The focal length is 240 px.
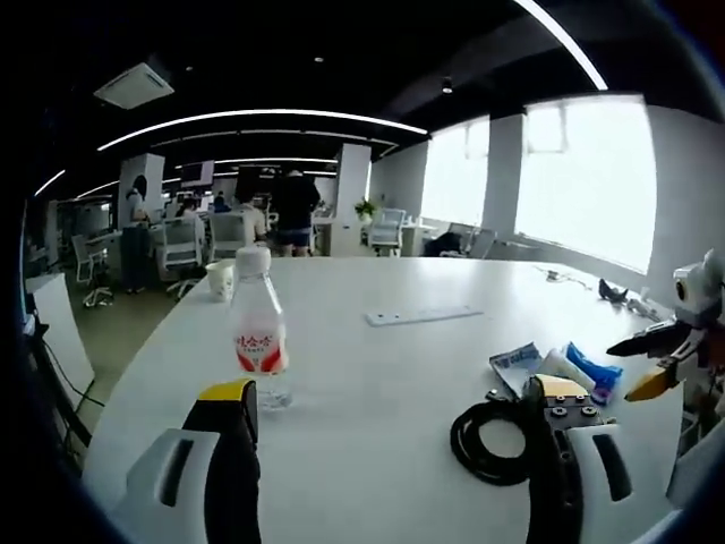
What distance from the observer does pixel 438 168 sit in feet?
13.003

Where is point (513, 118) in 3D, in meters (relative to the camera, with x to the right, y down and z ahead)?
(1.701, -2.130, 2.284)

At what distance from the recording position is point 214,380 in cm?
23.7

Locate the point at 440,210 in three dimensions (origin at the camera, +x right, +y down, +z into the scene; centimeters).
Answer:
(96.6, -121.6, 399.2)

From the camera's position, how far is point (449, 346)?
1.300 ft

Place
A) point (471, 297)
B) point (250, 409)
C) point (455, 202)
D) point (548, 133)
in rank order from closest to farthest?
point (250, 409) < point (471, 297) < point (548, 133) < point (455, 202)

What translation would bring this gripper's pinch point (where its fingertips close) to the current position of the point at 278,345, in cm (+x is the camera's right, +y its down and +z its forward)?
(-9.5, 0.9, 7.3)

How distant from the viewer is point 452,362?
35.0 cm

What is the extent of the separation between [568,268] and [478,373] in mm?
1725

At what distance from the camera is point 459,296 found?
0.654 meters

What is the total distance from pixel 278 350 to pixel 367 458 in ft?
0.438

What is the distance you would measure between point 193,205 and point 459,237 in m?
3.184

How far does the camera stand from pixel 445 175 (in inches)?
149.79

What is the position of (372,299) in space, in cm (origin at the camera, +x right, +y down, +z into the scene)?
(-3.0, 4.8, 57.5)

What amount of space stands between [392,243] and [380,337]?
3.014 m

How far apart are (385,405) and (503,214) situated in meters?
3.031

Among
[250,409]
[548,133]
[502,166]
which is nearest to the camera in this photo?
[250,409]

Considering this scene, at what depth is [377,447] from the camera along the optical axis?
196 mm

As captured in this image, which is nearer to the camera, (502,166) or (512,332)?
(512,332)

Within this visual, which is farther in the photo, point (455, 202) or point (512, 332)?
point (455, 202)

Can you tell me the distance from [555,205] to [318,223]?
2888 millimetres

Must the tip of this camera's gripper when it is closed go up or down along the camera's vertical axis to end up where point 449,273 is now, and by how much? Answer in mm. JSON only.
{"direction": "up", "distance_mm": 74}

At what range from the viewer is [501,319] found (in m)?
0.518

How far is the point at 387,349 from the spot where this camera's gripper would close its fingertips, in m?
0.257

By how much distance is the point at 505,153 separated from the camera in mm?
2528

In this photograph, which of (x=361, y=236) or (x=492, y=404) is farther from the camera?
(x=361, y=236)

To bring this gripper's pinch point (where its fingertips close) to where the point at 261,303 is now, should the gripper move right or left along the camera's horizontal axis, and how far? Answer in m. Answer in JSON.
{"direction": "left", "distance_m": 0.105}
